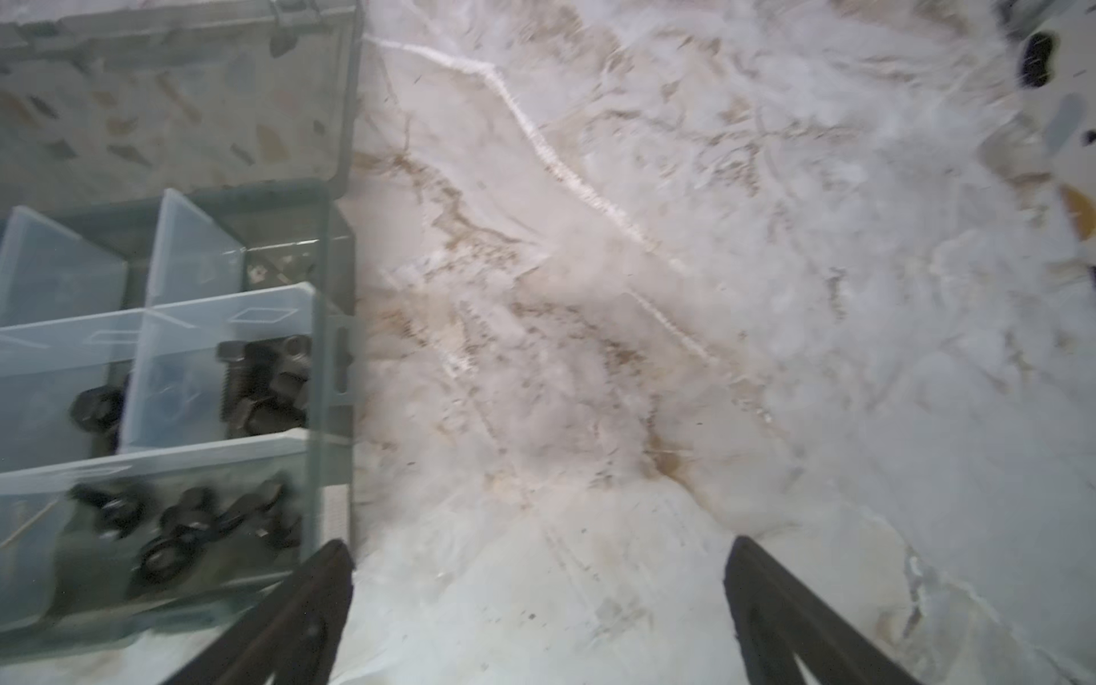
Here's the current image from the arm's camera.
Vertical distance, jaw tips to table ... 11.7 cm.
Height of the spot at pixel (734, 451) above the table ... 0.0 cm.
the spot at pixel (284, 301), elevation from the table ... 4.3 cm.
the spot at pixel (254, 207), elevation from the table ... 3.6 cm.
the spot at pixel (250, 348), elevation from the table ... 1.5 cm.
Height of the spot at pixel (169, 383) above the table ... 3.4 cm.
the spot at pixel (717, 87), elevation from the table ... 0.0 cm.
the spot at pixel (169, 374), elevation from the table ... 3.5 cm.
